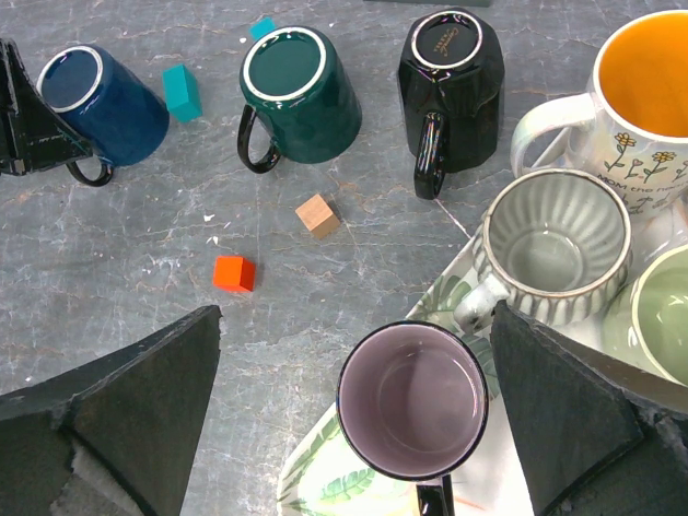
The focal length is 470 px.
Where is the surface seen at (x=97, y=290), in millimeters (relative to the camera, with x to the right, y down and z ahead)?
(-236, 31, 461)

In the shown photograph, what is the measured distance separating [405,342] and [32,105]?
13.32 inches

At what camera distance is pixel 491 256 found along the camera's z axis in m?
0.29

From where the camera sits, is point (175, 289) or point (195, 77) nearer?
point (175, 289)

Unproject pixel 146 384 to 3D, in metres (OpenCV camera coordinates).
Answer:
(-0.041, 0.026, 0.098)

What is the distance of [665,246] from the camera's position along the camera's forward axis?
339 mm

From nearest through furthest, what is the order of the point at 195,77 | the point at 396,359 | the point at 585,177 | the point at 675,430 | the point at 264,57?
the point at 675,430 → the point at 585,177 → the point at 396,359 → the point at 264,57 → the point at 195,77

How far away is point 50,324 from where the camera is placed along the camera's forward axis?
46.3 cm

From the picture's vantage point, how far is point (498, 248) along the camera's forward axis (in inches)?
12.82

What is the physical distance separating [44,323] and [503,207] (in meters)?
0.44

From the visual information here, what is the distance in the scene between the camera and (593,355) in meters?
0.10

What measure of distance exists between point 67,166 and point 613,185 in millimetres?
524

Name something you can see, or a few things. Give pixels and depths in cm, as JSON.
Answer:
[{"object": "upright purple mug", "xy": [412, 399], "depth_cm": 34.9}]

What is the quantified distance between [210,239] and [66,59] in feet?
0.68

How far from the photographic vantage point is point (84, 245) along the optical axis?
481 millimetres

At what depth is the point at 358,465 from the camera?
0.35 meters

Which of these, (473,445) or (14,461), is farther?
(473,445)

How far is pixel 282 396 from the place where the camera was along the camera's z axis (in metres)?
0.38
